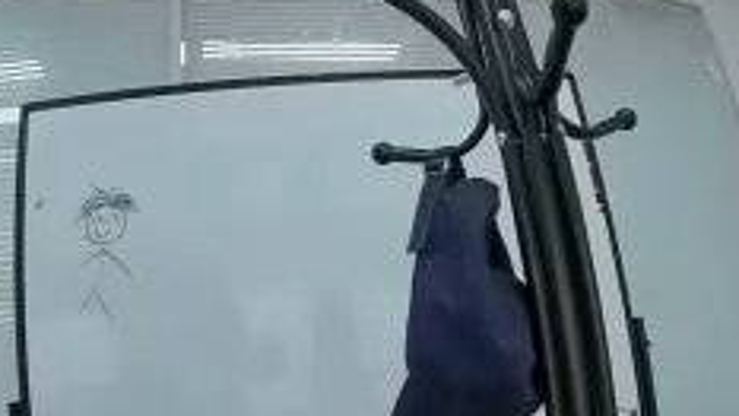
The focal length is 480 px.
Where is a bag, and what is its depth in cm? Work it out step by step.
Location: (464, 335)
Edge pixels: (408, 327), (533, 344)
Size in pixels = √((533 − 408)² + (344 − 327)²) = 126 px
Real size ≈ 8.8 cm
Distance = focal length × real size ÷ size in pixels = 480 × 8.8 ÷ 126 = 33.5 cm
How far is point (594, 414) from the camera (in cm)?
30.1
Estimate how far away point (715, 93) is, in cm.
166.2
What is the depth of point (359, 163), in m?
0.902
